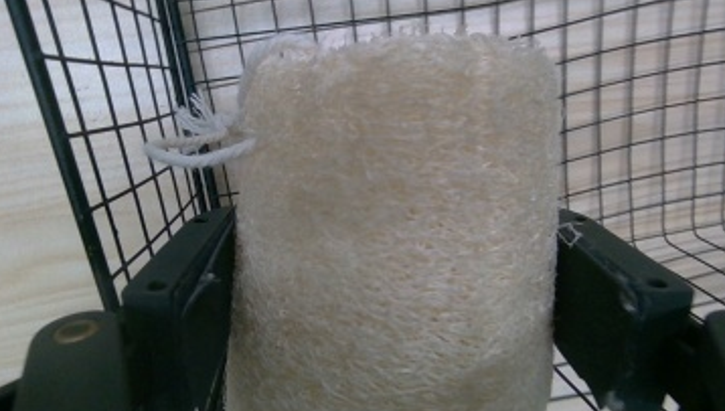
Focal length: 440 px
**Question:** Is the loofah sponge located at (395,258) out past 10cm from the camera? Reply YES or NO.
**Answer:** NO

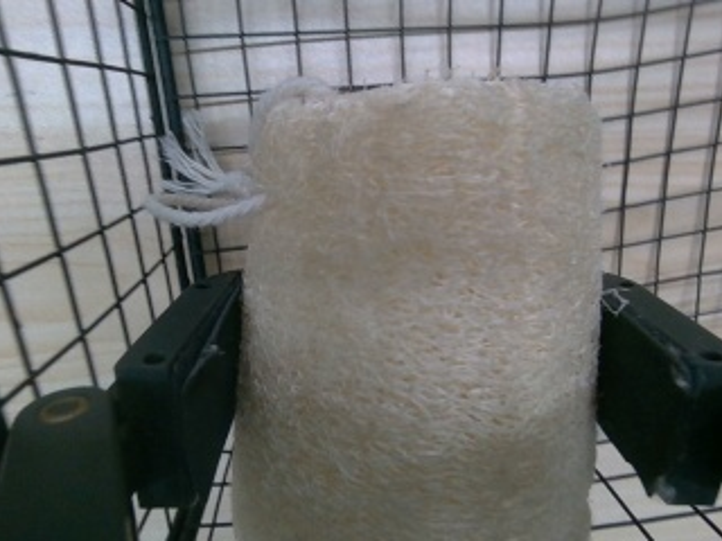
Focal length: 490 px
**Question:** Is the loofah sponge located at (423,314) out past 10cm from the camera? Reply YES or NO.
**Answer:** NO

